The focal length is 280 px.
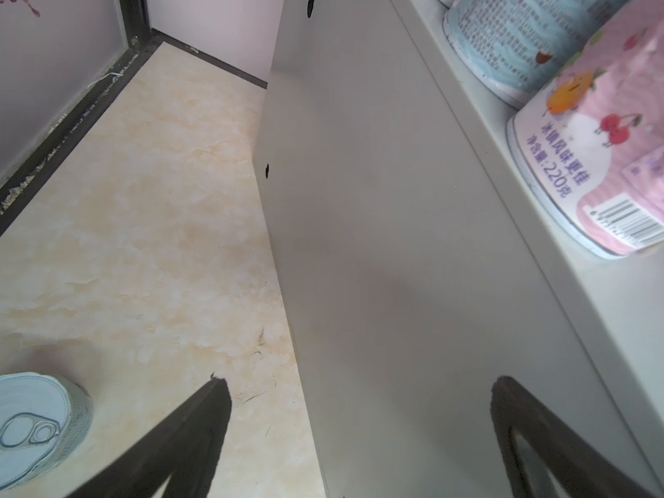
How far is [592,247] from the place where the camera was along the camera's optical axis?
0.315 ft

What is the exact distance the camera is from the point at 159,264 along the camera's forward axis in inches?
14.71

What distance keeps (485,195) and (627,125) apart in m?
0.047

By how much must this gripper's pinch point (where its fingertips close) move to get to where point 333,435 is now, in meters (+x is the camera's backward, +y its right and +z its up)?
(-0.198, -0.005, -0.131)

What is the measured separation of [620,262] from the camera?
103 millimetres

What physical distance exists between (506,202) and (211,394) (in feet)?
0.406

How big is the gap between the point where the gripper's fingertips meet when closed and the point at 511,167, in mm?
99

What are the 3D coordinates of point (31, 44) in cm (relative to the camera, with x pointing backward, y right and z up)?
(-37.9, -37.7, 24.2)

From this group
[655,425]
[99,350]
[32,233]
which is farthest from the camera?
[32,233]

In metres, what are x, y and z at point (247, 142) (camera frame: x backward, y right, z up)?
(-0.504, -0.147, 0.179)

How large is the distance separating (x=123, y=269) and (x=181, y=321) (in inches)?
3.52

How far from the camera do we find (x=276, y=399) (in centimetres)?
35.7

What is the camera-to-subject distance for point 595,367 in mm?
86

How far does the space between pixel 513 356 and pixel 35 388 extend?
1.134ft

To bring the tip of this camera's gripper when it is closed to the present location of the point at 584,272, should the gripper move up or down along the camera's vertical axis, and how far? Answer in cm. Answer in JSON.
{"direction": "up", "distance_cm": 3.9}

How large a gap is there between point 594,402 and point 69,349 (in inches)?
16.57

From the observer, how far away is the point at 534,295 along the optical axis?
0.100 metres

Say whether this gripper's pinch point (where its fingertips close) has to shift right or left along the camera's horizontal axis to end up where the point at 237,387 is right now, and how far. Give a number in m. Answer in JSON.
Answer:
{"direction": "left", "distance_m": 0.118}

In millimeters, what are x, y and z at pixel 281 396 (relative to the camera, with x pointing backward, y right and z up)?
(-360, -60, -170)

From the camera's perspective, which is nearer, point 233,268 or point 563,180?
point 563,180

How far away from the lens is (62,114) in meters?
0.458

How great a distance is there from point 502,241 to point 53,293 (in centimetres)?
42.8

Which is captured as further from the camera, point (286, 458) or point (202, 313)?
point (202, 313)

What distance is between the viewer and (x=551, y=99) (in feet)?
0.306

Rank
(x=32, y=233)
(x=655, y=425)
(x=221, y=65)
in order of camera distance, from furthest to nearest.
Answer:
1. (x=221, y=65)
2. (x=32, y=233)
3. (x=655, y=425)

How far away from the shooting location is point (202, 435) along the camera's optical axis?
8.9cm
